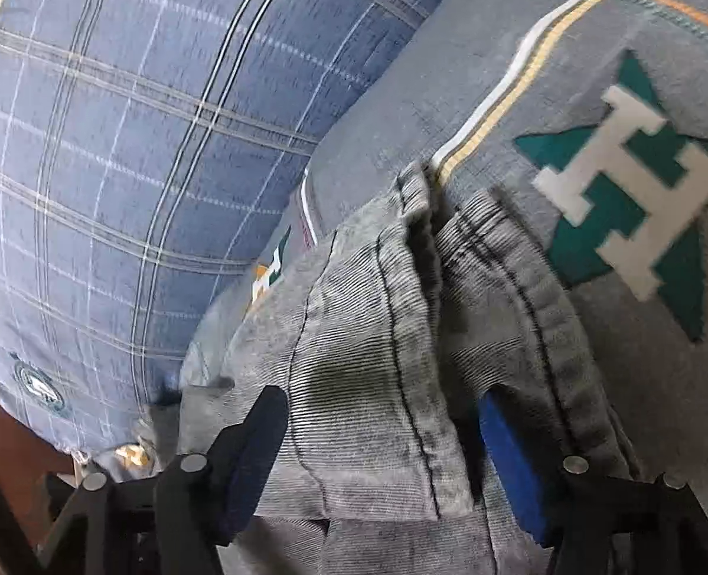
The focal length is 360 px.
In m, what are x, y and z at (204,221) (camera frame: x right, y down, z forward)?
(-0.153, -0.067, 0.346)

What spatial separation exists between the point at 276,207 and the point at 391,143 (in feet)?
0.54

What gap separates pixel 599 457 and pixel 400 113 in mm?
221

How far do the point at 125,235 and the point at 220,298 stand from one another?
133 millimetres

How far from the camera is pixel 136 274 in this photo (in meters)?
0.37

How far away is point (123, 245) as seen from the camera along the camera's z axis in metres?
0.34

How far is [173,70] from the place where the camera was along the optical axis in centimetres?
24.8

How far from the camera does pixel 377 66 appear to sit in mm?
271

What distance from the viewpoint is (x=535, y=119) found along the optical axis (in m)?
0.13

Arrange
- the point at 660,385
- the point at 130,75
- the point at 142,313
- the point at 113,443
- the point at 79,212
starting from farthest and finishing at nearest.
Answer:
the point at 113,443, the point at 142,313, the point at 79,212, the point at 130,75, the point at 660,385

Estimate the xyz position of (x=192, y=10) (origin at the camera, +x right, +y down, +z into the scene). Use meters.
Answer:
(-0.140, -0.230, 0.216)

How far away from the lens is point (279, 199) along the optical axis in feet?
1.13

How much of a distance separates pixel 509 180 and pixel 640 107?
0.218 feet

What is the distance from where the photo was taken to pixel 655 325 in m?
0.09

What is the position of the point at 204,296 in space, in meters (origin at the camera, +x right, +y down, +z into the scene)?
(-0.176, 0.010, 0.403)

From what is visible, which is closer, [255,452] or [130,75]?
[255,452]

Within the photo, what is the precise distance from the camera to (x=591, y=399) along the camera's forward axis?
9.1 centimetres

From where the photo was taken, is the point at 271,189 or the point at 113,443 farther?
the point at 113,443

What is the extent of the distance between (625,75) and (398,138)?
14.3 centimetres

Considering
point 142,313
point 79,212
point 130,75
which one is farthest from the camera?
point 142,313

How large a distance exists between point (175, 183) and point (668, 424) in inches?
15.33

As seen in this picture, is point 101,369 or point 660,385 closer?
point 660,385

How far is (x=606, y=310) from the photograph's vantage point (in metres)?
0.10
